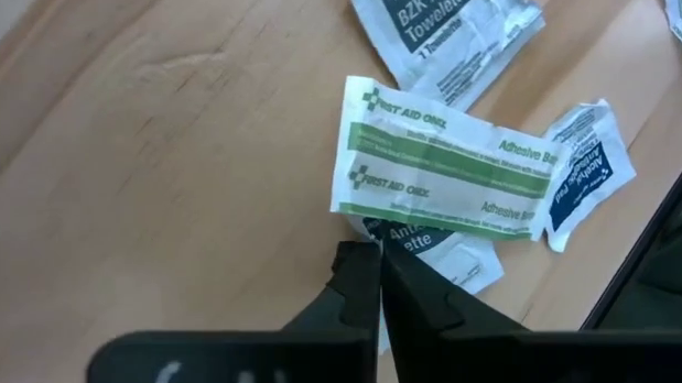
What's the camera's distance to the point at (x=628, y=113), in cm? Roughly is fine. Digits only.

14

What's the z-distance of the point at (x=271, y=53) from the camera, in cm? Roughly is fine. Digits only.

8

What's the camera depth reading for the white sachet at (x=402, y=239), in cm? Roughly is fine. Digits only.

10

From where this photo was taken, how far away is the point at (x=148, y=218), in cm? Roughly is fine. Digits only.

8

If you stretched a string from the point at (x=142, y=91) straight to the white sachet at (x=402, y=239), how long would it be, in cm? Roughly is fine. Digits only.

7

